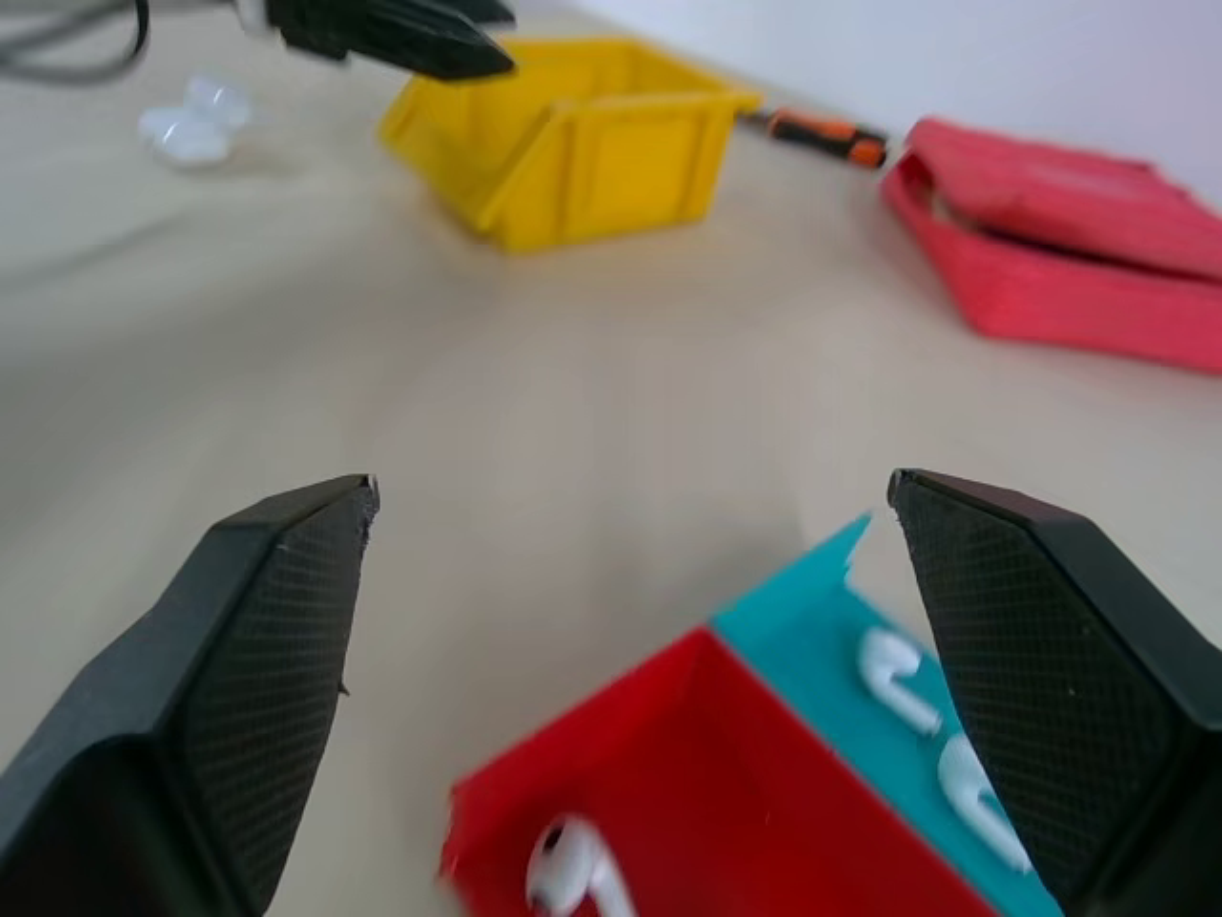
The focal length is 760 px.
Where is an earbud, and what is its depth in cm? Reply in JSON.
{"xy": [569, 868], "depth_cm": 15.8}
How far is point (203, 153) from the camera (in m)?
0.42
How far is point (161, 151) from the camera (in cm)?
42.2
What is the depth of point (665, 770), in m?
0.19
